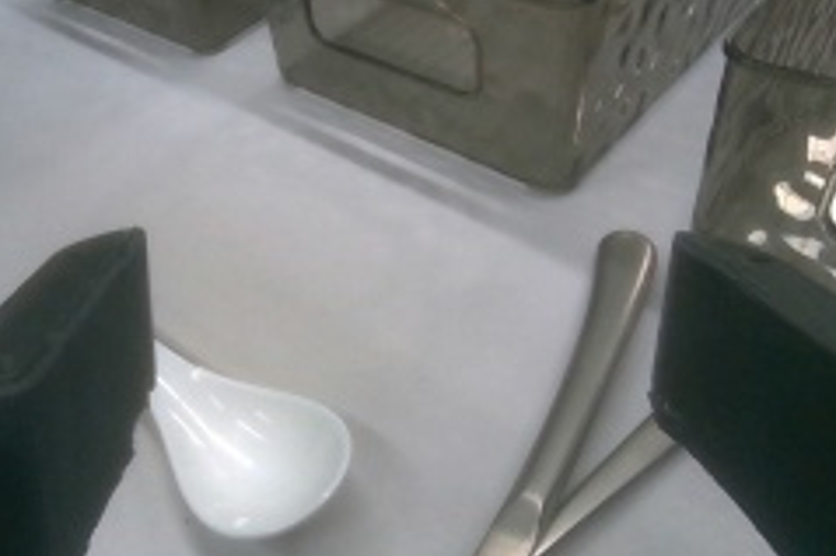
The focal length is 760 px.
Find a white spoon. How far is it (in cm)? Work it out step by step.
Position in the image: (250, 452)
Edges: (207, 525), (259, 387)
Apparent size = √((259 - 207)² + (525 - 387)²) = 147 px
Actual size ≈ 4.2 cm
Depth = focal length × actual size / apparent size = 760 × 4.2 / 147 = 21.7 cm
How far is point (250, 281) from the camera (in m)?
0.264
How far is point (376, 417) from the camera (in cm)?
21.9
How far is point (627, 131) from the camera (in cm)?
29.3
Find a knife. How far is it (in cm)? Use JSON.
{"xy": [547, 487], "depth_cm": 19.0}
